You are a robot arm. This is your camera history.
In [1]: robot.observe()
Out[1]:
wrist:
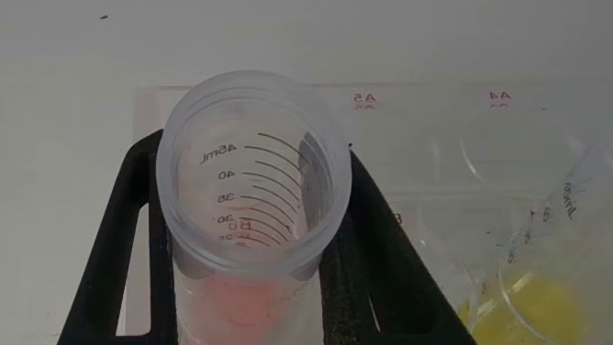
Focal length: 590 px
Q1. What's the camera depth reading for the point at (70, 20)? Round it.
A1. Around 26 centimetres.

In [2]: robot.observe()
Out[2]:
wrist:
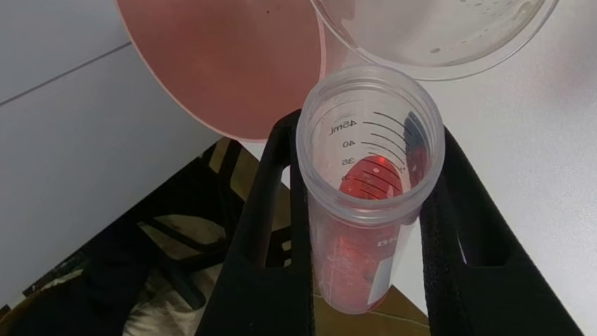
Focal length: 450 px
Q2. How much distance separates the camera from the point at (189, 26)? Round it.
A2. It's roughly 29 centimetres from the lens.

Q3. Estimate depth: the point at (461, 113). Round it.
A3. Estimated at 26 centimetres.

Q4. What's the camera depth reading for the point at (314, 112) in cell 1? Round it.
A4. 11 centimetres, roughly.

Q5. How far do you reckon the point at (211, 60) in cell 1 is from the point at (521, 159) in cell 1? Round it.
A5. Approximately 14 centimetres.

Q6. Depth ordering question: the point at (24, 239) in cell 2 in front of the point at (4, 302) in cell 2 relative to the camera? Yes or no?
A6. Yes

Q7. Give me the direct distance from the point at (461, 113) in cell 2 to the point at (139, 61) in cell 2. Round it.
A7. Approximately 35 centimetres.

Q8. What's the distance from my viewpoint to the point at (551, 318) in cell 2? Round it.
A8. About 7 centimetres.

